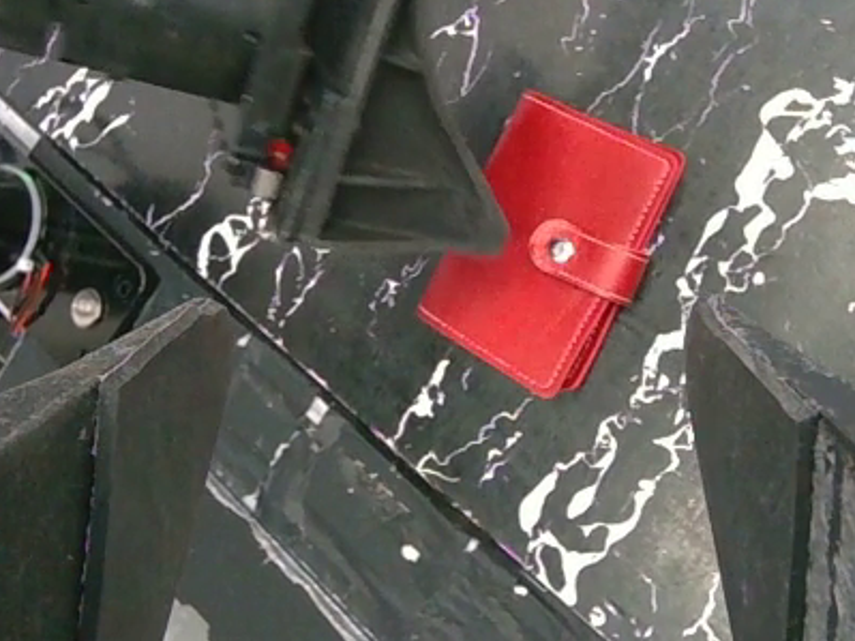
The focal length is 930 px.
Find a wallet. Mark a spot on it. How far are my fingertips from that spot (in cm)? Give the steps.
Where the fingertips would meet: pixel (451, 323), depth ≈ 14.9 cm
Wallet: pixel (583, 181), depth ≈ 36.6 cm
Forward = object depth − fingertip depth = 36.6 − 14.9 = 21.7 cm
Right of the fingertips ≈ 4.0 cm
Down from the fingertips ≈ -3.0 cm
Distance = √(forward² + right² + down²) = √(21.7² + 4.0² + (-3.0)²) = 22.3 cm
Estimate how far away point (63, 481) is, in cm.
9.0
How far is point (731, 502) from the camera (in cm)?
12.1
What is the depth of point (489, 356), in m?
0.369
